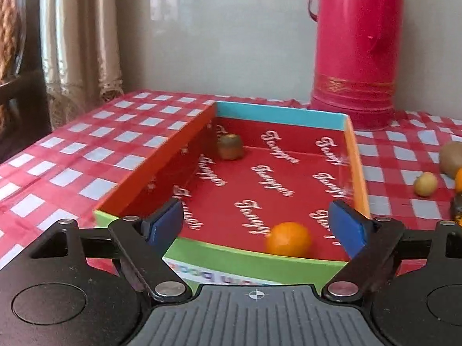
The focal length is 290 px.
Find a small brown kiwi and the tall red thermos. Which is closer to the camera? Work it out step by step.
Small brown kiwi: at (230, 146), depth ≈ 33.3 cm
Tall red thermos: at (355, 19), depth ≈ 38.1 cm
Comparison: 33.3 < 38.1
Closer: small brown kiwi
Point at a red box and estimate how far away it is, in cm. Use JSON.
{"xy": [358, 172], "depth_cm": 21.0}
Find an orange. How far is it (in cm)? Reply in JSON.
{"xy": [289, 239], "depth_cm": 18.6}
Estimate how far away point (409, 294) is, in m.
0.054
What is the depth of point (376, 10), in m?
0.364
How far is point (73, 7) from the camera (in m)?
0.504
